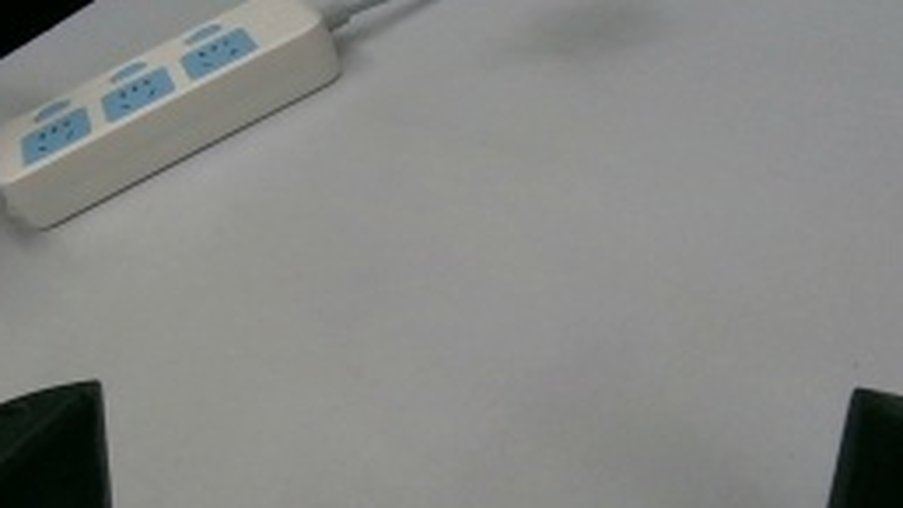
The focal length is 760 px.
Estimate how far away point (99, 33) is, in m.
0.491
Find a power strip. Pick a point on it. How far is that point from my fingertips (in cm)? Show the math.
Where the fingertips would meet: at (446, 408), depth ≈ 11.2 cm
Power strip: at (232, 71), depth ≈ 33.1 cm
Ahead = object depth - fingertip depth = 33.1 - 11.2 = 21.9 cm
Right of the fingertips ≈ -7.6 cm
Down from the fingertips ≈ -13.1 cm
Straight-line distance = √(ahead² + right² + down²) = √(21.9² + (-7.6)² + (-13.1)²) = 26.6 cm
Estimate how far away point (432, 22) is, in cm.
35.4
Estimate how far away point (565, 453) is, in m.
0.191
